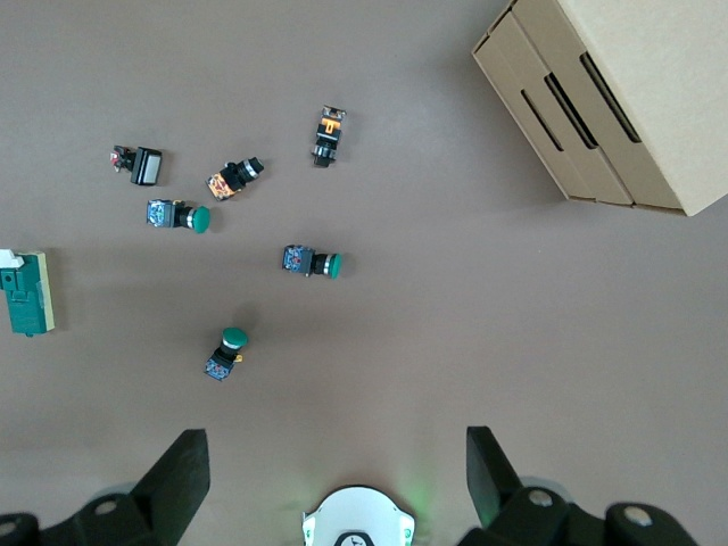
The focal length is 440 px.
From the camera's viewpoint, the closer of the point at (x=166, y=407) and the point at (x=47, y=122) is the point at (x=47, y=122).
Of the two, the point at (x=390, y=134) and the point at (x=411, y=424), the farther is the point at (x=411, y=424).
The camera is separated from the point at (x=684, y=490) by 0.722 metres.
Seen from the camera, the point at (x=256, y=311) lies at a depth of 0.667 metres.
